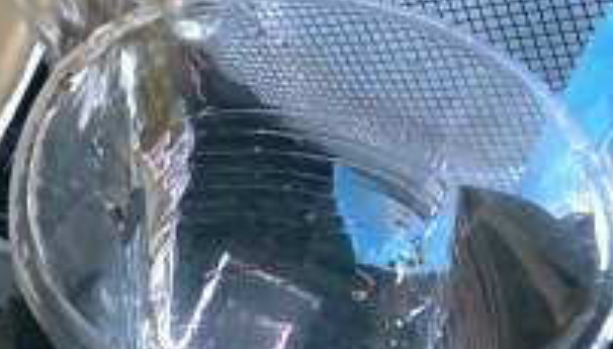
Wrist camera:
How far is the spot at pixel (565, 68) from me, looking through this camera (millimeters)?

190

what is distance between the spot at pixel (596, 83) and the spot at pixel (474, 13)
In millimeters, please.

37

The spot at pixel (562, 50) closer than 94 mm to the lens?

nope

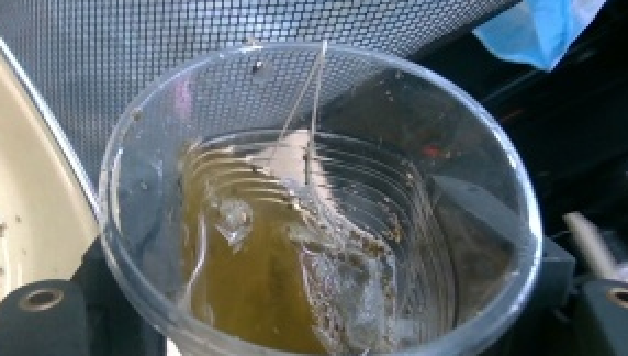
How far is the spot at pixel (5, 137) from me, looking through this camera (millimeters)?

128

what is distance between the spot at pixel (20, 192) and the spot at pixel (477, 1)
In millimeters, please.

179

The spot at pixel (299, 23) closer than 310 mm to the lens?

yep

